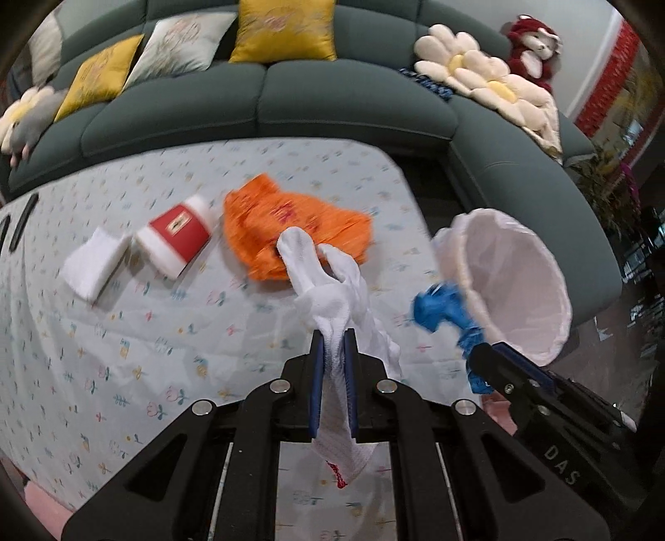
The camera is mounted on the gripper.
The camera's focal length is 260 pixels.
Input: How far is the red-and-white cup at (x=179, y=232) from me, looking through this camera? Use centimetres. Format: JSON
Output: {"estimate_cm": 23.3}
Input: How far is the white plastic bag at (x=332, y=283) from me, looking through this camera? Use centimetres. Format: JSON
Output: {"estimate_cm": 12.3}
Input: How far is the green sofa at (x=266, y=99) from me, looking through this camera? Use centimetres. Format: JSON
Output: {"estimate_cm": 62.0}
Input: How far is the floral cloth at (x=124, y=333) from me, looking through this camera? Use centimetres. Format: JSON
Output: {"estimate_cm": 19.9}
